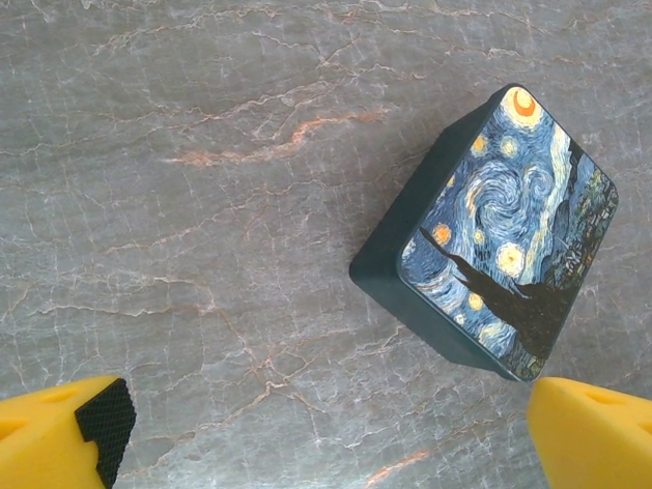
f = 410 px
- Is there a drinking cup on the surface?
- No, there is no drinking cup on the surface.
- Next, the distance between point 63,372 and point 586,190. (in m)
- around 0.369 meters
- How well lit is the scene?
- Evenly lit, without harsh shadows
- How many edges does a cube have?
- A cube has twelve edges.
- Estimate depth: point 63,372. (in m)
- around 0.237 meters
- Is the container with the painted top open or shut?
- Shut
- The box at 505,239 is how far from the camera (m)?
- around 0.265 meters
